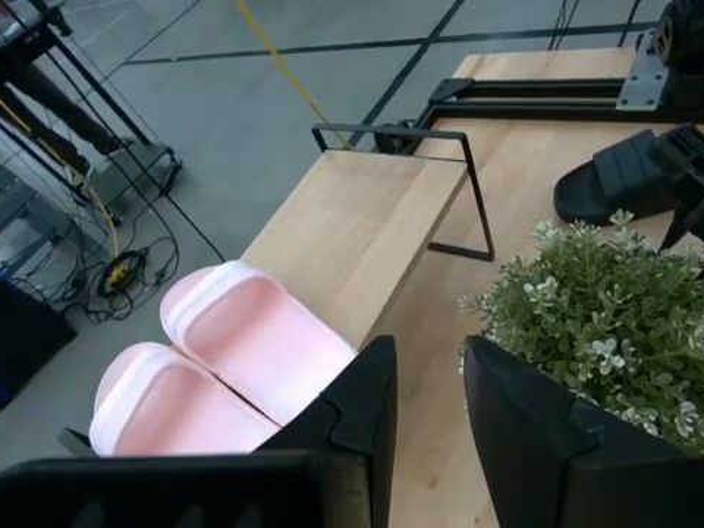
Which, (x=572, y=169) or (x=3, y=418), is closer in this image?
(x=572, y=169)

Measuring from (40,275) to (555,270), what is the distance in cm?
284.5

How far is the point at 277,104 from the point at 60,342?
1.770m

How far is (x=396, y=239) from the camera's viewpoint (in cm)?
45.4

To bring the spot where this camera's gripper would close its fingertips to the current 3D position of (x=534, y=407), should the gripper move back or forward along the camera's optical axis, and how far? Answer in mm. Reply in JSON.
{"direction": "back", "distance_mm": 40}

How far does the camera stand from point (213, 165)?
2.840 metres

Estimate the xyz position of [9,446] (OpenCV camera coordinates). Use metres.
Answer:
(-1.419, 0.760, 2.051)

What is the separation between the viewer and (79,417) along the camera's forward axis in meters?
1.994

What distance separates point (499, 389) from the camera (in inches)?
3.05

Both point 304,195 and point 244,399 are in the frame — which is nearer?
point 244,399

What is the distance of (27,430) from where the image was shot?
207.5 centimetres

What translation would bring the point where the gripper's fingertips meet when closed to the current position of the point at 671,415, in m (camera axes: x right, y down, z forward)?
(0.155, 0.062, 0.135)

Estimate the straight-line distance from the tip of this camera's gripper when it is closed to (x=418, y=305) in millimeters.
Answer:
472

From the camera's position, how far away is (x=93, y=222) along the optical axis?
2.805m

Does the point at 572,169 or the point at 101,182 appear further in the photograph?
the point at 101,182

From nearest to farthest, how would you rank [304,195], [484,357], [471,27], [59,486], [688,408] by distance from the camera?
1. [59,486]
2. [484,357]
3. [688,408]
4. [304,195]
5. [471,27]

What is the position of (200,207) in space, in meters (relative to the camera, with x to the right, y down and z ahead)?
(-0.806, -0.302, 2.600)

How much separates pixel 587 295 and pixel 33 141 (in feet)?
9.802

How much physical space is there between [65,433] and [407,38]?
2902 millimetres

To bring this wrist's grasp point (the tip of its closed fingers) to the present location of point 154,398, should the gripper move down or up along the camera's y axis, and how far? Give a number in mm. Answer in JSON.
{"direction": "down", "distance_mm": 80}

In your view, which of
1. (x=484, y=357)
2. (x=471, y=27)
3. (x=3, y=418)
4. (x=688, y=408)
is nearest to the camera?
(x=484, y=357)

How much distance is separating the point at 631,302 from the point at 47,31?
288.9cm

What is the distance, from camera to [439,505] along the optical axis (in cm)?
42.4

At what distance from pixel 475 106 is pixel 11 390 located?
96.37 inches

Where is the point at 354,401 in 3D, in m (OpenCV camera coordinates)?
(0.000, 0.021, 0.072)

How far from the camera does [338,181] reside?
0.546m

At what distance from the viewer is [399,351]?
546mm
